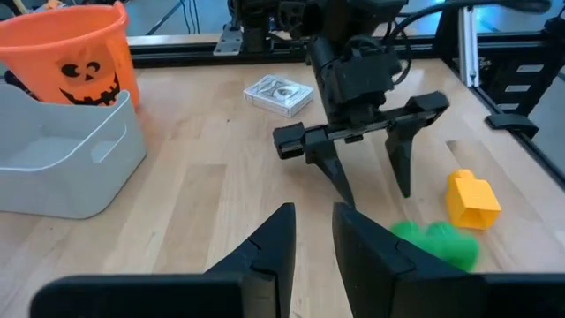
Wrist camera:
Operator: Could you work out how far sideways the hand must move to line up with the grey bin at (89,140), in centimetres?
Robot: Close to 19.7 cm to the left.
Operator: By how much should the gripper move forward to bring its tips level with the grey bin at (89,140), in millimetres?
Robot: Approximately 164 mm.
